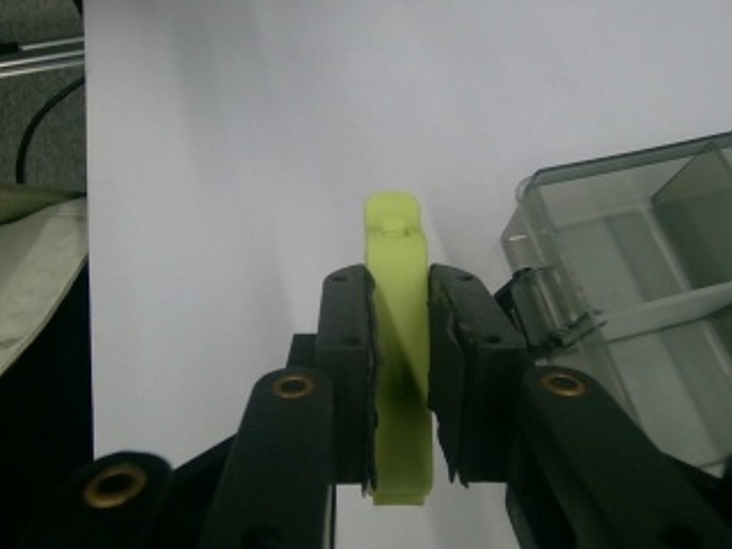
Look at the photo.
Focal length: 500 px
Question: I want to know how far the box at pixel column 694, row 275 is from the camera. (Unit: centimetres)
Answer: ~18.1 cm

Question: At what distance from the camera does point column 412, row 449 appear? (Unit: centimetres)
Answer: ~8.6 cm

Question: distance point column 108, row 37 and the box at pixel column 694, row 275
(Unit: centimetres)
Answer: ~26.8 cm

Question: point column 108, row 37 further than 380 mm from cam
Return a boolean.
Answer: False

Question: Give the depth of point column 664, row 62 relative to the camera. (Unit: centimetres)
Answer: ~23.0 cm

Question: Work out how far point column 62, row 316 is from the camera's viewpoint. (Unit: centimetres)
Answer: ~26.8 cm

